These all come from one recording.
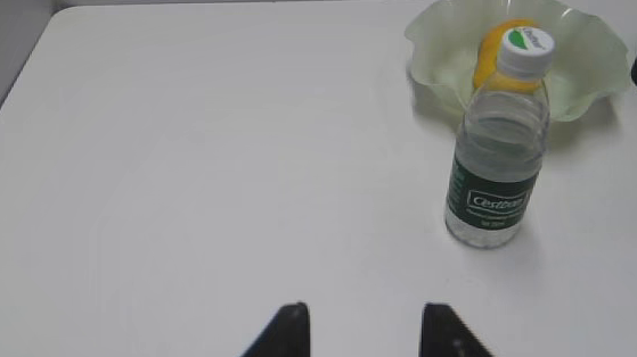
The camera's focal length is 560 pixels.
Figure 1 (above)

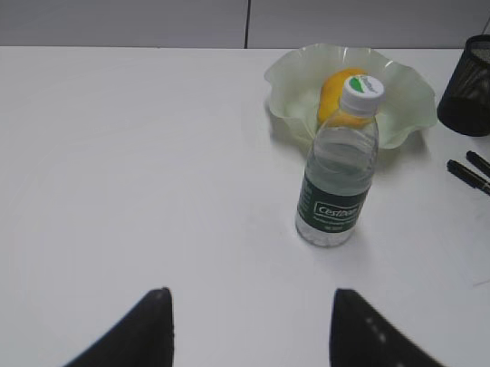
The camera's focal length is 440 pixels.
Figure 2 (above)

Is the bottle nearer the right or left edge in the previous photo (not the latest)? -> right
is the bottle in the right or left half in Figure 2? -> right
